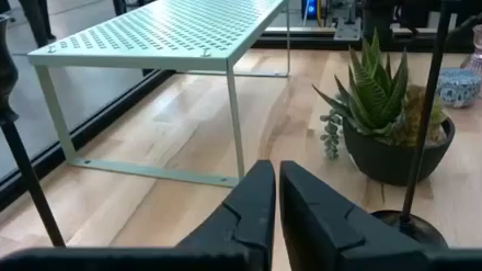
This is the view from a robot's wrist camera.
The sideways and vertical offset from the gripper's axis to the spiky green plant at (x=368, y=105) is 10.8 cm to the right and 5.4 cm down.
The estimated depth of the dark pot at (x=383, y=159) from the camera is 33.5 cm.
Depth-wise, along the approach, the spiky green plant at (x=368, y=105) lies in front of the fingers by 22.4 cm.
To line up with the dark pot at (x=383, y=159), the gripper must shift right.
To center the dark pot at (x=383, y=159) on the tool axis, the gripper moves 12.2 cm to the right and 10.1 cm down.
